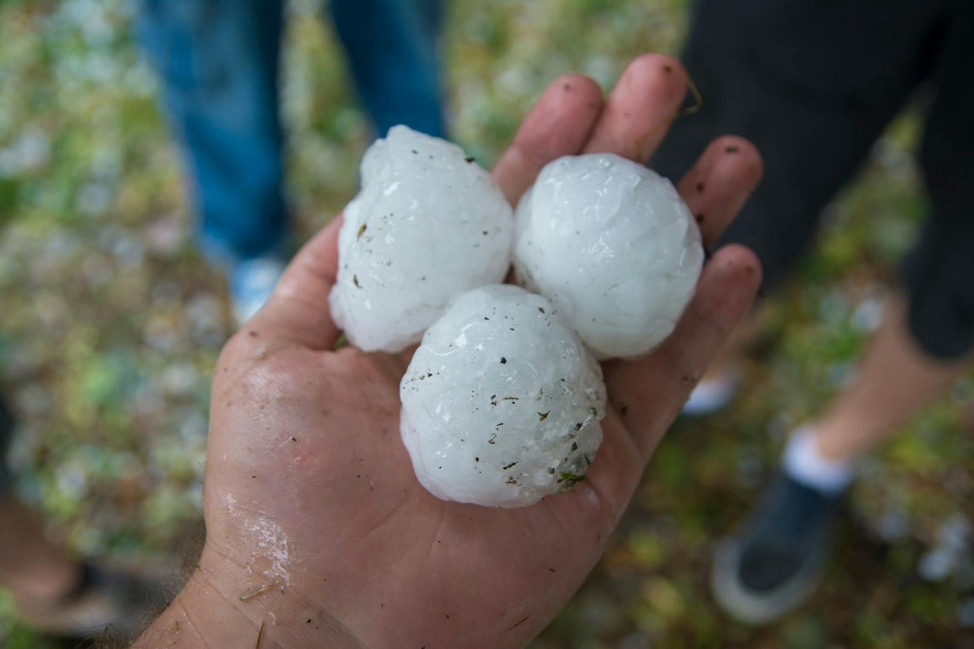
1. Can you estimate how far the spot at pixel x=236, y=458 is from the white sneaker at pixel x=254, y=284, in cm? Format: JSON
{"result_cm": 50.8}
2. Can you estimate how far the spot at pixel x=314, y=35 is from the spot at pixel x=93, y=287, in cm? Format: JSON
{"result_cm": 51.0}
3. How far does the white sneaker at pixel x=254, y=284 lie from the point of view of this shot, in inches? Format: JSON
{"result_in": 43.8}
